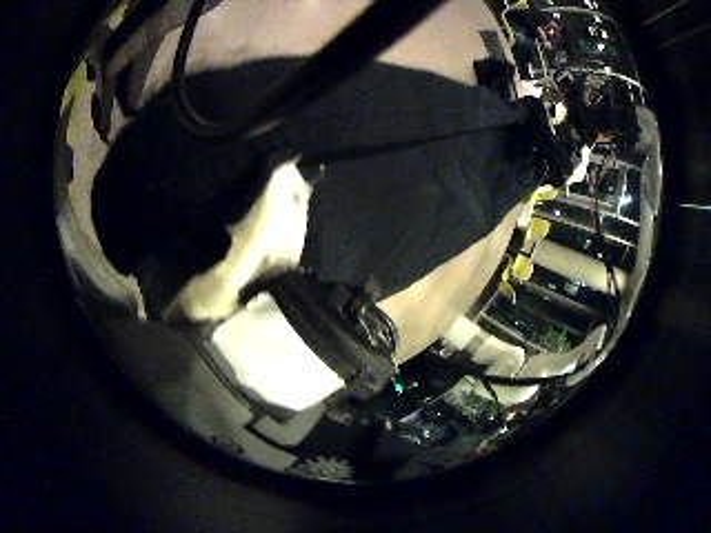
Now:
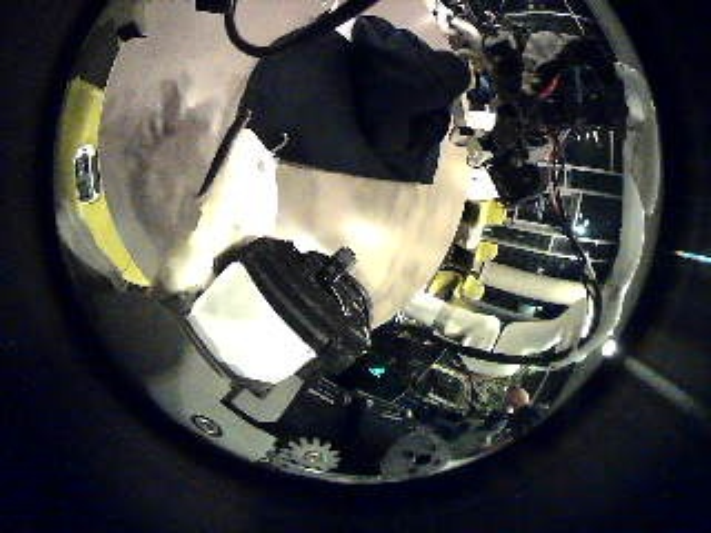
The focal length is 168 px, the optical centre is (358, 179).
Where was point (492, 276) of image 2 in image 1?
[542, 255]
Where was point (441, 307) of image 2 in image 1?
[473, 336]
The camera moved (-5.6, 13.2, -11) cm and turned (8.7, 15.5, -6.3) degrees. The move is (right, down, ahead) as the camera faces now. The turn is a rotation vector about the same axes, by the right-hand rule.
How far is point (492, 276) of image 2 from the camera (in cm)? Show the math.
In image 1: (542, 255)
Lens distortion: too large to triangulate
Estimated depth ≈ 266.1 cm
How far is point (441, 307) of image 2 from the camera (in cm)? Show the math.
In image 1: (473, 336)
Lens distortion: too large to triangulate
Estimated depth ≈ 39.8 cm
